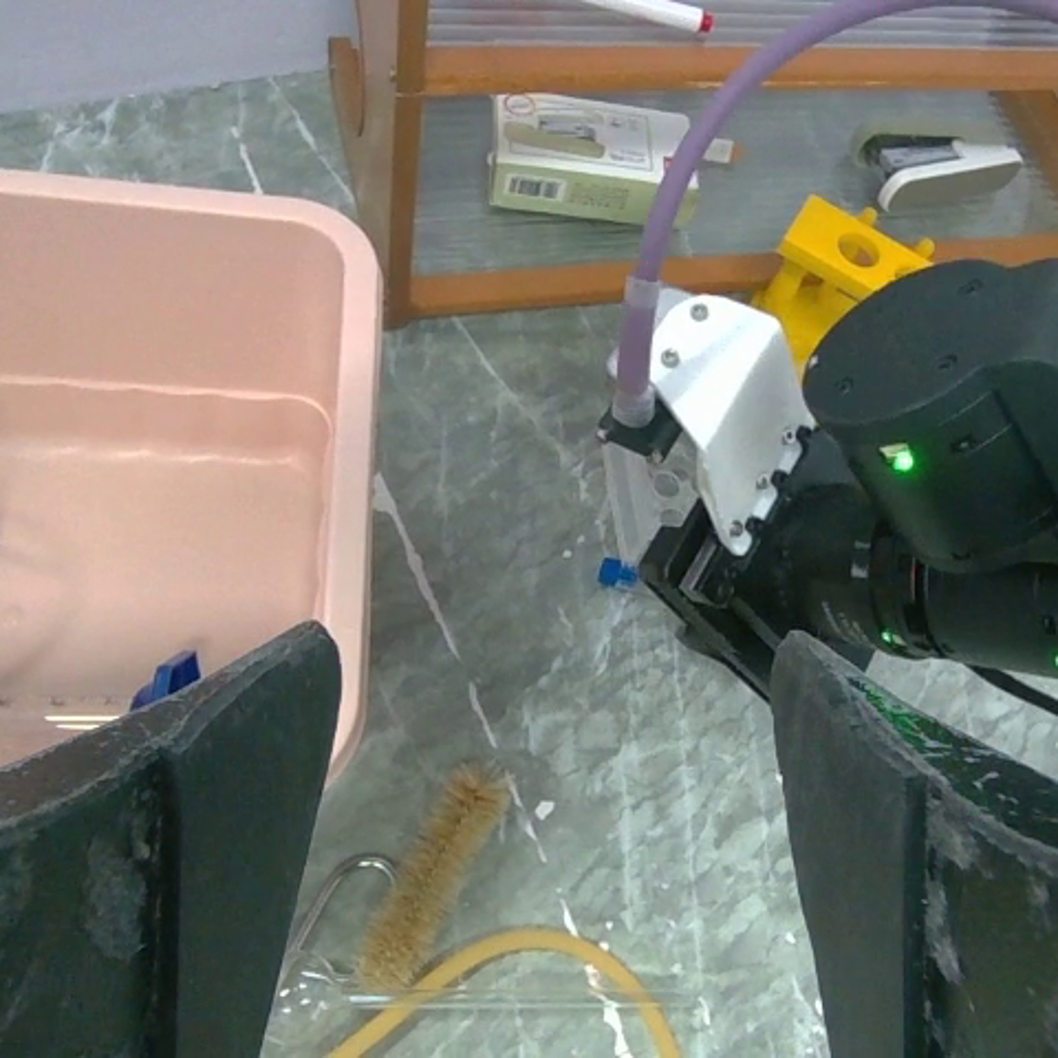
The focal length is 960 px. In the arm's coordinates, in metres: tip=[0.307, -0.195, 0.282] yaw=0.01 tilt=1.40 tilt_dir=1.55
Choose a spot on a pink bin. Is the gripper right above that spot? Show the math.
Pink bin: pixel (84, 347)
Where the gripper would land: (437, 888)
Gap right in the image ≈ -0.164 m
Gap up in the image ≈ 0.193 m
Image right, in the arm's axes = (cos(yaw), sin(yaw)) = (cos(0.01), sin(0.01)) = (1.000, 0.010)
Image up, in the arm's axes = (-sin(yaw), cos(yaw)) = (-0.010, 1.000)
Move = gap right · image right + gap up · image up = -0.164 · (1.000, 0.010) + 0.193 · (-0.010, 1.000) = (-0.166, 0.191) m
Goal = tip + move = (0.307, -0.195) + (-0.166, 0.191) = (0.141, -0.004) m
Length of the move = √((-0.166)² + 0.191²) = 0.253 m
Lined up (within 0.02 m)? 0.253 ≥ 0.02, so no
